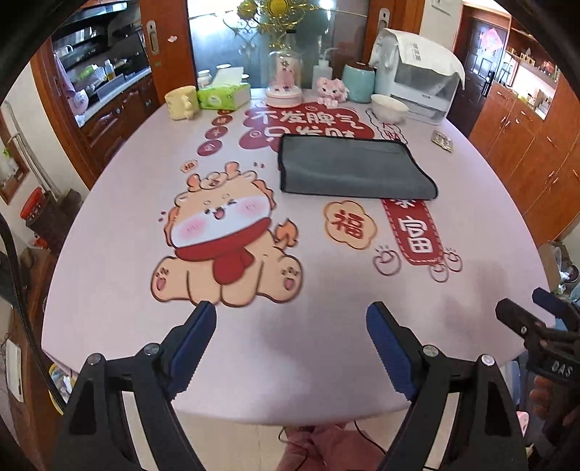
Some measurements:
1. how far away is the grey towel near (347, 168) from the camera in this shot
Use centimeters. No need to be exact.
About 37 cm.
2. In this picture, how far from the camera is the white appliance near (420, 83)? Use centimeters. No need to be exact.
It's 46 cm away.
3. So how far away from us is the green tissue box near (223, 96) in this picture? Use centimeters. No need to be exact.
It's 50 cm away.
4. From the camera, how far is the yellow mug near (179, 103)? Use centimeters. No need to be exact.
About 46 cm from the camera.
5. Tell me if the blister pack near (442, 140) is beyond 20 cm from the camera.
Yes.
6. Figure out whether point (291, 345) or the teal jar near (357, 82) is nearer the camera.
That's point (291, 345).
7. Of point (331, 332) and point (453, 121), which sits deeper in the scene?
I think point (453, 121).
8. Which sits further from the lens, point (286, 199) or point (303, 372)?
That would be point (286, 199).
